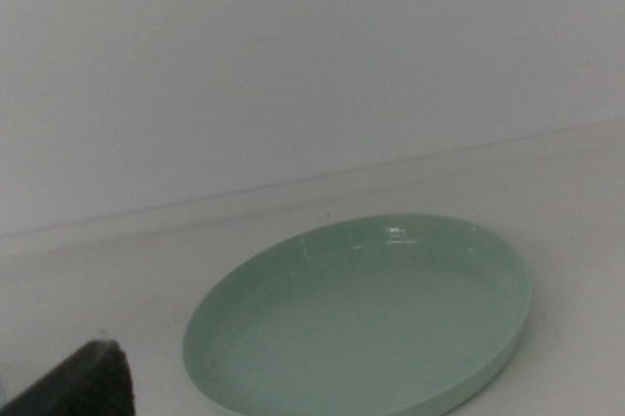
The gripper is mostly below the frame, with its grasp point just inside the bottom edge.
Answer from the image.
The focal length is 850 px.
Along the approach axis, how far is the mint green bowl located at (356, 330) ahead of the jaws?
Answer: About 11.7 inches
